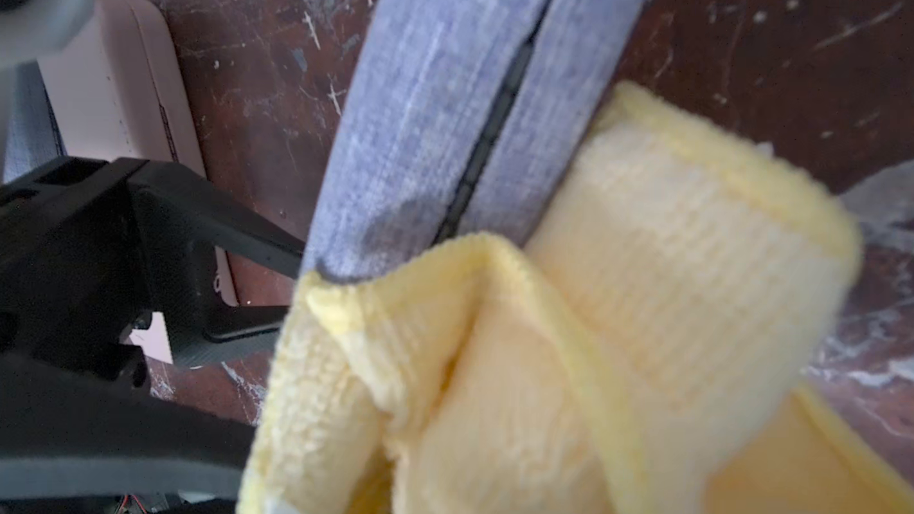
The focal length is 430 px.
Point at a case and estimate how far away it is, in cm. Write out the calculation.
Position in the image: (443, 72)
Opposite edges: (368, 29), (598, 104)
Span in pixels = √((598 - 368)² + (104 - 29)²) = 242 px
Real span ≈ 3.3 cm
Depth = focal length × real span / span in pixels = 430 × 3.3 / 242 = 5.9 cm
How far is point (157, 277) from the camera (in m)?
0.14
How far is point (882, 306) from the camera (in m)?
0.10
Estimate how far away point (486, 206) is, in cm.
6.3
